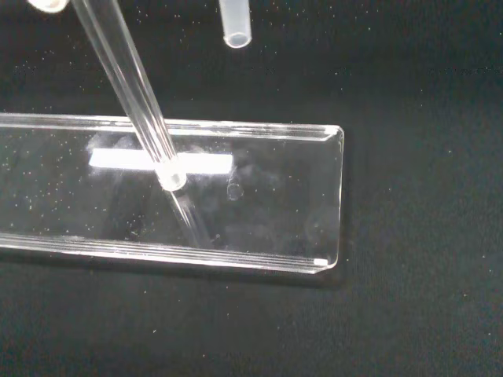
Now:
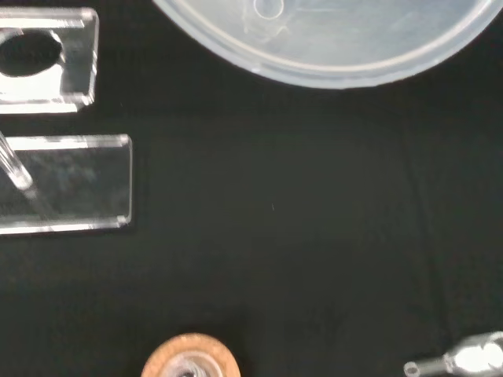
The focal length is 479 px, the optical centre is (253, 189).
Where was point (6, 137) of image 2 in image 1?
[163, 116]
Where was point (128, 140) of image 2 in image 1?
[338, 133]
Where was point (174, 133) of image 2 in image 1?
[414, 127]
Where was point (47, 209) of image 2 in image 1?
[203, 228]
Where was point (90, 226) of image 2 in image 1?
[268, 266]
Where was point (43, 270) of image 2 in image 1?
[184, 331]
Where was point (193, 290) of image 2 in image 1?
out of view
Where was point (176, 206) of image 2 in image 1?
[420, 250]
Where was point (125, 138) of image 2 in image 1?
[333, 129]
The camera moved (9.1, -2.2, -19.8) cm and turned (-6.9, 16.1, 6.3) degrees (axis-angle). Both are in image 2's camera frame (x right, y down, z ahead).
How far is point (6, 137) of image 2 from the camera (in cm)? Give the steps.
Match in image 1: (163, 116)
Lens distortion: small
Without the rotation = (163, 116) rotated by (6.9, -16.1, -6.3) degrees = (-5, 64)
Disparity in y = 64 - 137 = -73 px
Pixels from centre = 64 - 189 = -125 px
Depth = (focal length · move down - pixels from centre · move ahead) / disparity = (479 · (-2.2) - (-125) · (-19.8)) / (-73) = (-1053.8 - 2475) / (-73) = -3528.8 / (-73) = 48.3 cm
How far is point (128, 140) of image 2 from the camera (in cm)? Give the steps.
Match in image 1: (338, 133)
Lens distortion: small
Without the rotation = (338, 133) rotated by (6.9, -16.1, -6.3) degrees = (193, 72)
Disparity in y = 72 - 140 = -68 px
Pixels from centre = 72 - 189 = -117 px
Depth = (focal length · move down - pixels from centre · move ahead) / disparity = (479 · (-2.2) - (-117) · (-19.8)) / (-68) = (-1053.8 - 2316.6) / (-68) = -3370.4 / (-68) = 49.6 cm
